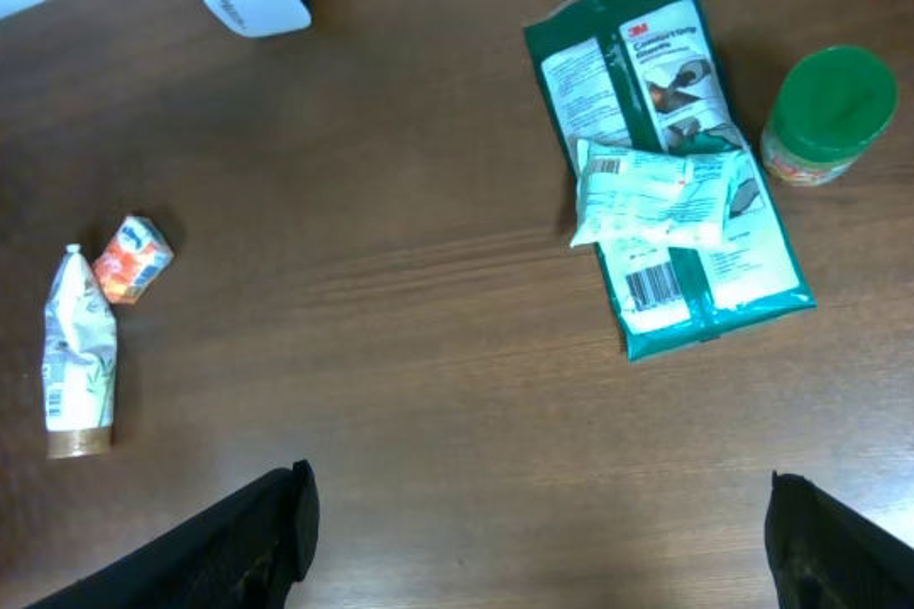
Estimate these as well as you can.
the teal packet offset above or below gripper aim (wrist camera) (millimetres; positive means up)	65
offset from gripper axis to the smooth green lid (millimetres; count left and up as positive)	-188, 44
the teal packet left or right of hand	right
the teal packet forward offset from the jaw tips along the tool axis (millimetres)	419
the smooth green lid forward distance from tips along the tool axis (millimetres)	289
